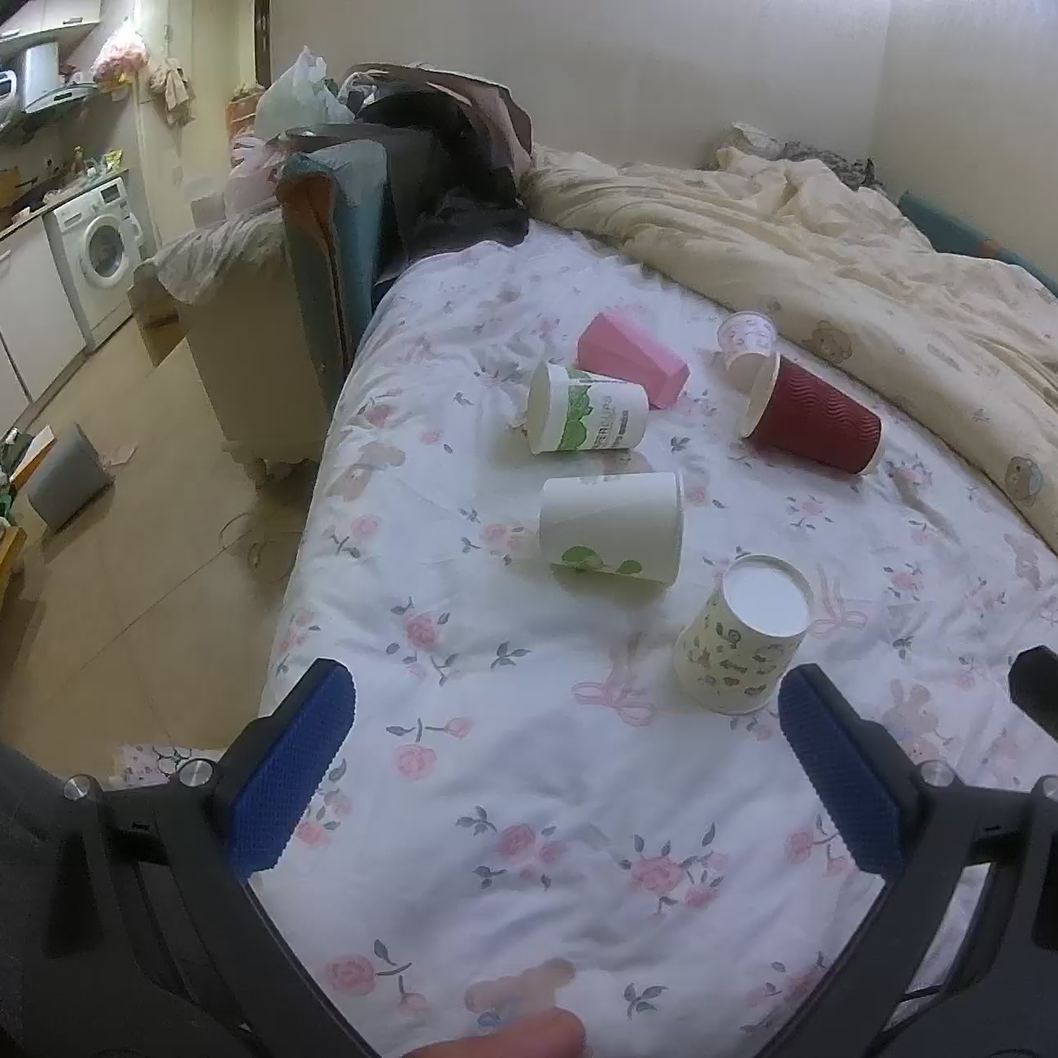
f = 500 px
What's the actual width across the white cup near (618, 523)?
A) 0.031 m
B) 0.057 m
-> B
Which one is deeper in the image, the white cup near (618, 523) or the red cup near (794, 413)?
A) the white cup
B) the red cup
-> B
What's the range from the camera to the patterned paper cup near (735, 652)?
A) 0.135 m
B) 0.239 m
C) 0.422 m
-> B
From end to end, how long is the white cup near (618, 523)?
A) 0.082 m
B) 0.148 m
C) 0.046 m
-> A
